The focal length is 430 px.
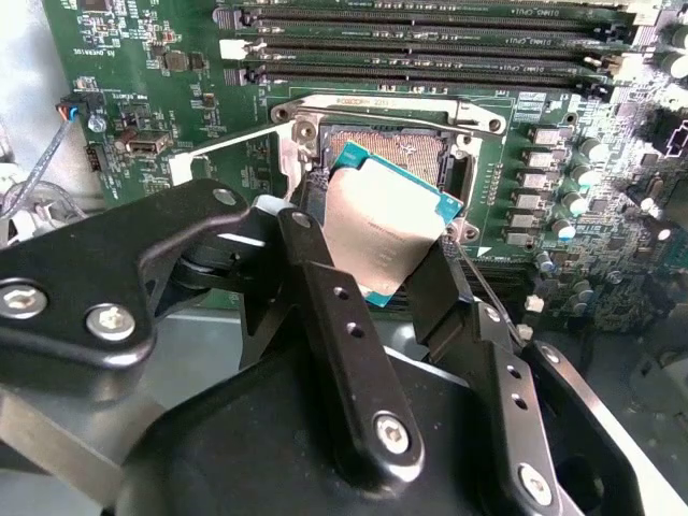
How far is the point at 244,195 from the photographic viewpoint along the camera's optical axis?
0.21 m

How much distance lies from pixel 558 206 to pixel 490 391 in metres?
0.15

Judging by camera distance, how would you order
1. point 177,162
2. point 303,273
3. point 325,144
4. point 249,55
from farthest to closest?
point 325,144, point 249,55, point 177,162, point 303,273

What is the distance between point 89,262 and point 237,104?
5.45 inches

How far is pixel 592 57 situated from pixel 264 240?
148mm

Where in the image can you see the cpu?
(391,215)

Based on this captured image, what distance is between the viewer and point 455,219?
0.21m

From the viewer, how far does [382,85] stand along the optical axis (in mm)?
178

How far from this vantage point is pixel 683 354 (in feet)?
0.65

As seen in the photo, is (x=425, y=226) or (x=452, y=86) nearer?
(x=425, y=226)

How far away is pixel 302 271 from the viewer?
90mm

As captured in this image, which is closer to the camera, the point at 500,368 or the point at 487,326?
the point at 500,368

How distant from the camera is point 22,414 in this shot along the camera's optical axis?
5.7 centimetres

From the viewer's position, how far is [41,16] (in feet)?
0.62

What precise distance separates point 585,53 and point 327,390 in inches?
6.63

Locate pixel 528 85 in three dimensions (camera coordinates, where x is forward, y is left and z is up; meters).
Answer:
(0.173, -0.076, 0.070)

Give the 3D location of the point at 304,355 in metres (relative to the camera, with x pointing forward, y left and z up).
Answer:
(0.077, 0.007, -0.018)

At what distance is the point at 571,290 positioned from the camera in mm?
234
